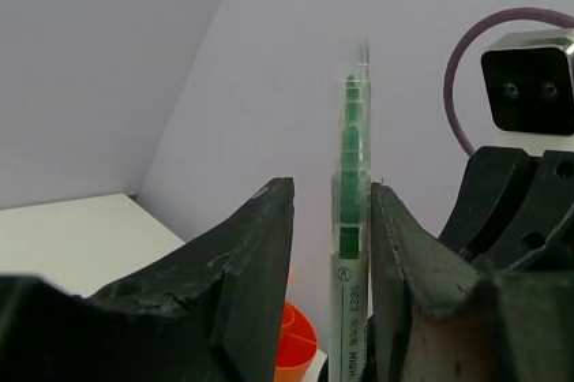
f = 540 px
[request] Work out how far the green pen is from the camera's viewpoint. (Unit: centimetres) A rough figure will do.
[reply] Approx. 14 cm
